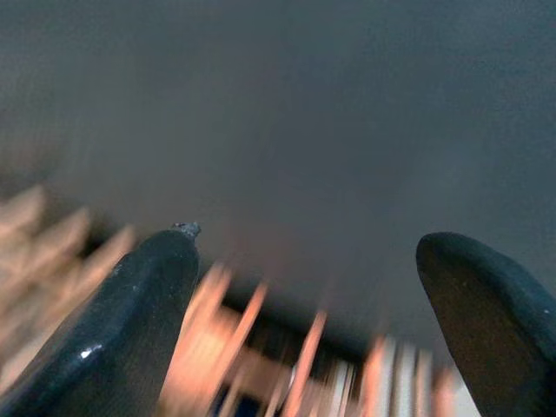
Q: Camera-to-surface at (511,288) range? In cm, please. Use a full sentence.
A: Relative to the camera, the surface at (511,288) sits at a depth of 6.6 cm.
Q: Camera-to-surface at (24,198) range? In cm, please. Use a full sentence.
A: Relative to the camera, the surface at (24,198) sits at a depth of 25.2 cm.
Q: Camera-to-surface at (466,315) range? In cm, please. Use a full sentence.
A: Relative to the camera, the surface at (466,315) sits at a depth of 7.7 cm.
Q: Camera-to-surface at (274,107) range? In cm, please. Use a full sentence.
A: Relative to the camera, the surface at (274,107) sits at a depth of 17.1 cm.
